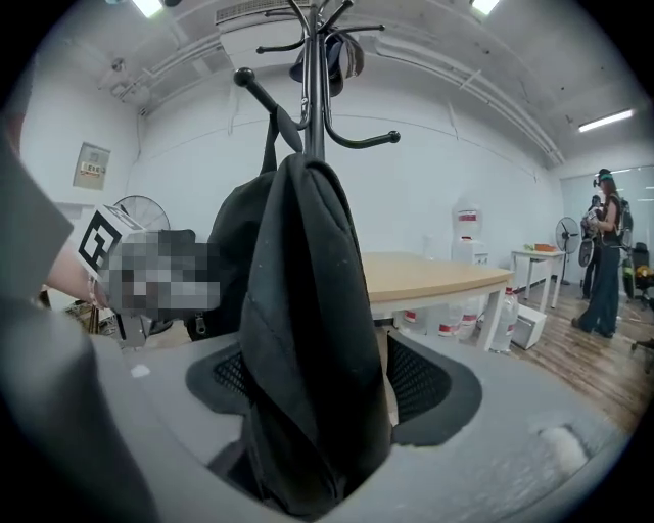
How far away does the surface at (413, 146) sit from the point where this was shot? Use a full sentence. The distance between the lens and the surface at (413, 146) is 125.7 centimeters.
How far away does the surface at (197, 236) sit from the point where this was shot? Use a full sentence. The distance between the lens and the surface at (197, 236) is 123.9 centimeters.
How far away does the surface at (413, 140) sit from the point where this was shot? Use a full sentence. The distance between the lens and the surface at (413, 140) is 125.0 centimeters.
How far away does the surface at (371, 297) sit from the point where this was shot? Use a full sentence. The distance between the lens and the surface at (371, 297) is 35.1 centimeters.
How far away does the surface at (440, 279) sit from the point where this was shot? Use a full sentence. The distance between the lens and the surface at (440, 279) is 42.1 centimeters.
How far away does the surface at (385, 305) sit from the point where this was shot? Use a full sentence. The distance between the lens and the surface at (385, 305) is 37.1 centimeters.
